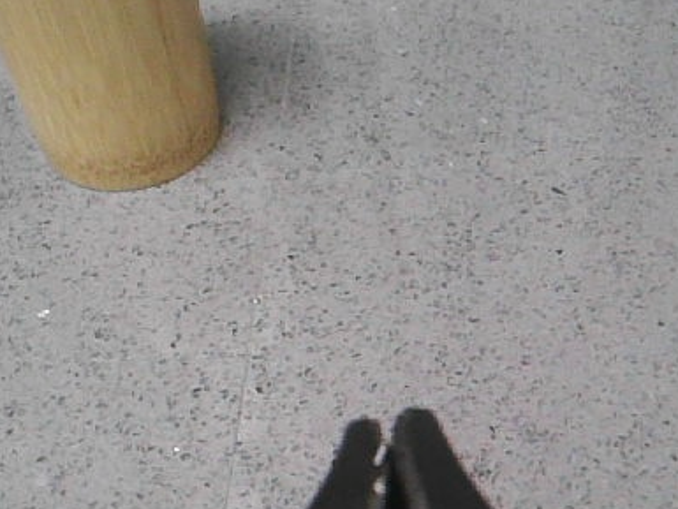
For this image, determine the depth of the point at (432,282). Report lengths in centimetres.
33.6

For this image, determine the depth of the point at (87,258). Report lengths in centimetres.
34.9

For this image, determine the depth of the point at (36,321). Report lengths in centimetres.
33.1

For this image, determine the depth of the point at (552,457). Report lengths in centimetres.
28.9

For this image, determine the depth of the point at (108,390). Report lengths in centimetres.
31.2

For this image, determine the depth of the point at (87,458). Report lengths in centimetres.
29.5

